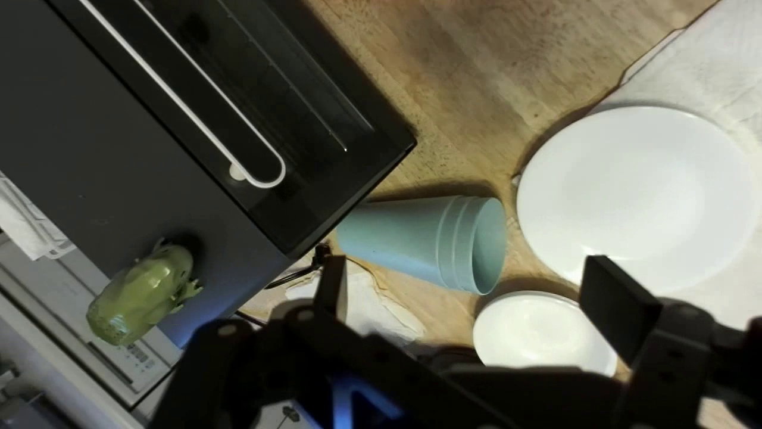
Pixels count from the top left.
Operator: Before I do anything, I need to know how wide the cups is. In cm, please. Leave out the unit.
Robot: 7.6
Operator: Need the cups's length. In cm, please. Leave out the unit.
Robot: 17.3
